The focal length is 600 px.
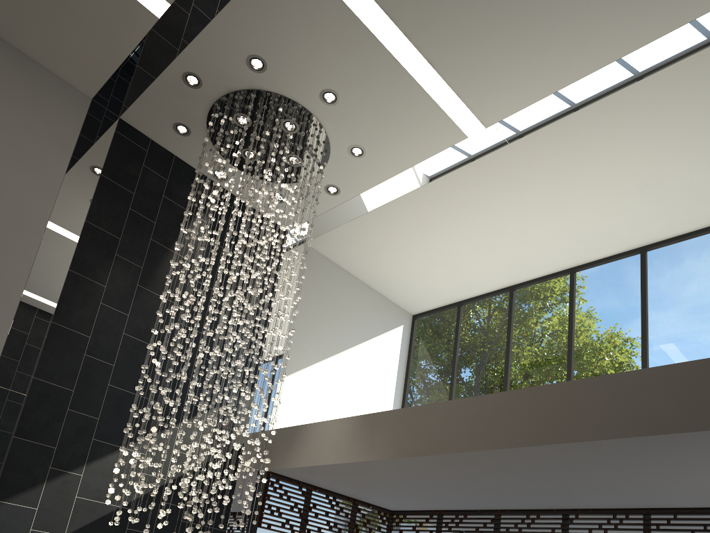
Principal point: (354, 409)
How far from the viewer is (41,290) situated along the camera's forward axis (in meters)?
5.52

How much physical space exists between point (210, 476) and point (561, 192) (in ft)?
15.4

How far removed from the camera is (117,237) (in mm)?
6112

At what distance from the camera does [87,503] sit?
18.3 ft

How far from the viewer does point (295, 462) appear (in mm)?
6622

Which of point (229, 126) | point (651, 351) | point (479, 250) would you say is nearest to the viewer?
point (229, 126)

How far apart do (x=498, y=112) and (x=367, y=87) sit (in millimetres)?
1229

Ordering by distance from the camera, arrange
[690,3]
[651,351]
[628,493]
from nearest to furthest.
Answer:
[690,3]
[628,493]
[651,351]

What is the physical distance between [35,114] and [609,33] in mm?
5125

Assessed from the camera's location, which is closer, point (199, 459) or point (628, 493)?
point (199, 459)

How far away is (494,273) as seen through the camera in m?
8.07

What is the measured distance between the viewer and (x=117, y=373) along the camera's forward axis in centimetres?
593

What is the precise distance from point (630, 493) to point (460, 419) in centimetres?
184

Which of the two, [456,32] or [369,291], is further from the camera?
[369,291]

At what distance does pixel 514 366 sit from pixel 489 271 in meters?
1.34

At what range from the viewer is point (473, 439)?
16.5ft

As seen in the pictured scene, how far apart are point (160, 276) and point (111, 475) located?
7.14 feet

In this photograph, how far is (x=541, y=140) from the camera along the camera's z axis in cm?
579

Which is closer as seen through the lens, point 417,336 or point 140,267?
point 140,267

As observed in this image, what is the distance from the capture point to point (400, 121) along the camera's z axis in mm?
5814

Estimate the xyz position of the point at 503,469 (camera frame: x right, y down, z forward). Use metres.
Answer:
(1.34, 0.54, 5.41)

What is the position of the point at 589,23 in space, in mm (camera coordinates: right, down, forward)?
(1816, -2992, 4626)

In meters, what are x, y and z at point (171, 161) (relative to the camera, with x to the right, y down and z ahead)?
(-2.05, -2.78, 6.68)
